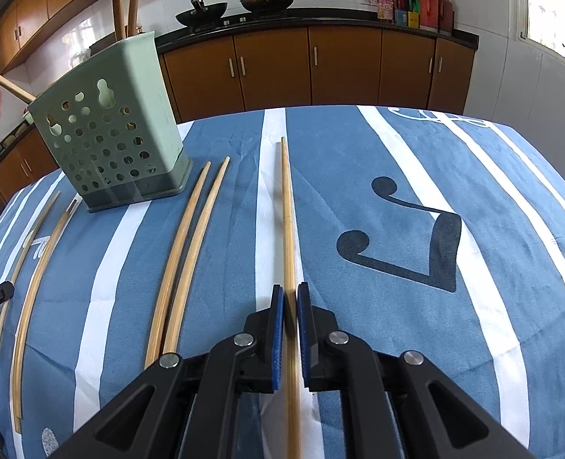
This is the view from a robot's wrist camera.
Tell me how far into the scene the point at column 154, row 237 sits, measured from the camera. 17.3 cm from the camera.
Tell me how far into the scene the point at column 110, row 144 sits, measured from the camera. 15.8 cm from the camera.
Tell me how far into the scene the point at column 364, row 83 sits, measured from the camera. 117.1 cm from the camera.
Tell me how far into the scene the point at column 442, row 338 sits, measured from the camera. 10.3 cm from the camera.
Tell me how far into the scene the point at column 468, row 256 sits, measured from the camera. 13.4 cm from the camera.
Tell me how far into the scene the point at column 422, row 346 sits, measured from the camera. 10.3 cm from the camera.
